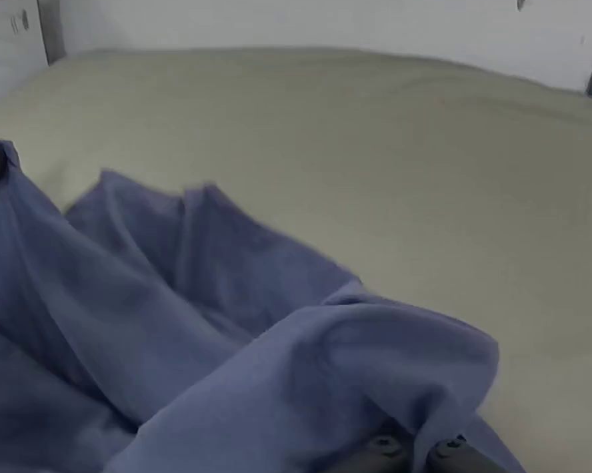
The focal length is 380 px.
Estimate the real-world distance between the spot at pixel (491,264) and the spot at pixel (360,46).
approx. 80.0 cm

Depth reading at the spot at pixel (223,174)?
approx. 41.5 cm

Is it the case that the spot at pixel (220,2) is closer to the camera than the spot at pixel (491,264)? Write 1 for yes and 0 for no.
0

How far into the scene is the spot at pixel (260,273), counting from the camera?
approx. 26.9 cm

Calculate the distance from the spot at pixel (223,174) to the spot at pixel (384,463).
approx. 37.2 cm

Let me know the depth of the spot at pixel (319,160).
approx. 42.1 cm

